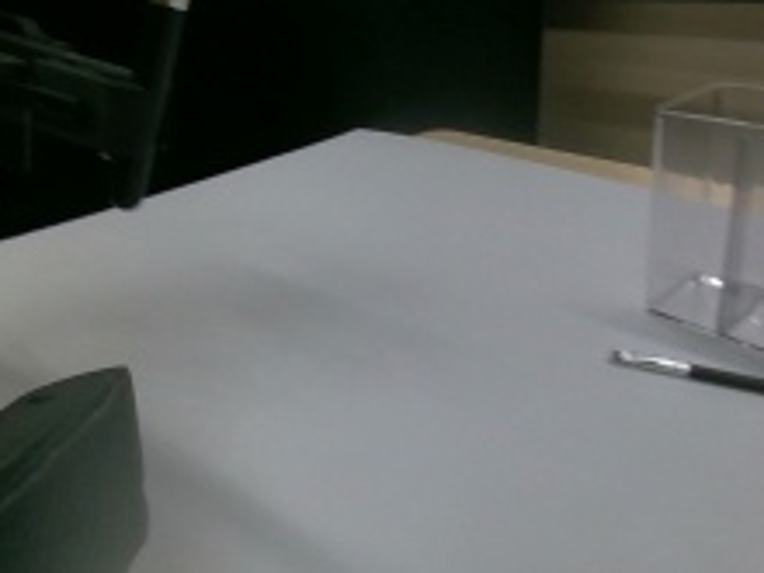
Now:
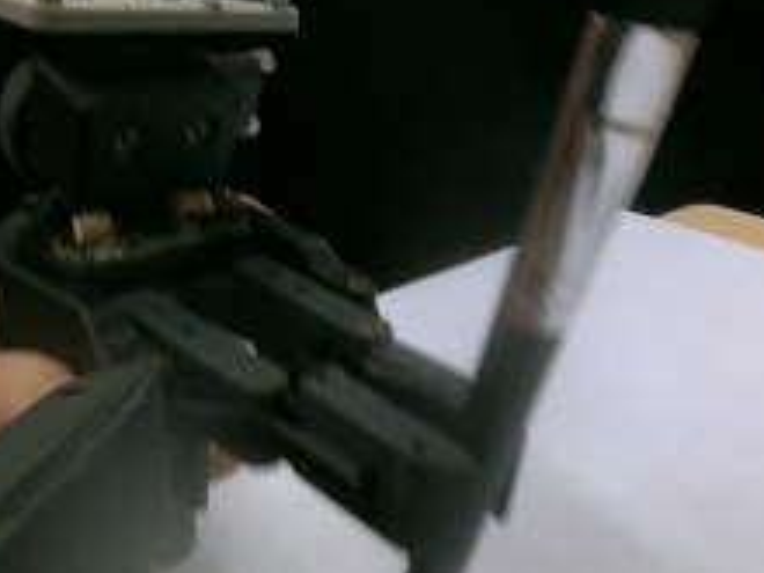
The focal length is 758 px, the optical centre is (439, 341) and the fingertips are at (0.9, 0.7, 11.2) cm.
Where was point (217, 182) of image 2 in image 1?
out of view
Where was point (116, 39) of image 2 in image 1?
out of view
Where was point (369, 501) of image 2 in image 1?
[82, 122]
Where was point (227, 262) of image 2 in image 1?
out of view
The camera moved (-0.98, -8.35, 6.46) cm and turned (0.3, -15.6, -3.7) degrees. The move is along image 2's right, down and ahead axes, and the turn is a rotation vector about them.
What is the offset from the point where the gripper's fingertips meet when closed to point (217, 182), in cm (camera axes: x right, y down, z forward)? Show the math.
Match in image 1: out of view, so can't triangulate
Depth by eye ≈ 20.0 cm
Right of the camera = (x - centre x) * depth / focal length = (217 - 439) * 20.0 / 758 = -5.9 cm
Down from the camera = (y - centre y) * depth / focal length = (182 - 341) * 20.0 / 758 = -4.2 cm
From the fingertips = (right, down, depth) - fingertips = (-5.9, -4.2, 20.0) - (0.9, 0.7, 11.2) = (-6.8, -4.9, 8.8) cm
Between the fingers? no
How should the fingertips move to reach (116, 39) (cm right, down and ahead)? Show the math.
Match in image 1: out of view, so can't triangulate
Depth by eye ≈ 17.2 cm
Right of the camera = (x - centre x) * depth / focal length = (116 - 439) * 17.2 / 758 = -7.3 cm
Down from the camera = (y - centre y) * depth / focal length = (39 - 341) * 17.2 / 758 = -6.9 cm
From the fingertips = (right, down, depth) - fingertips = (-7.3, -6.9, 17.2) - (0.9, 0.7, 11.2) = (-8.2, -7.6, 6.0) cm
Between the fingers? no
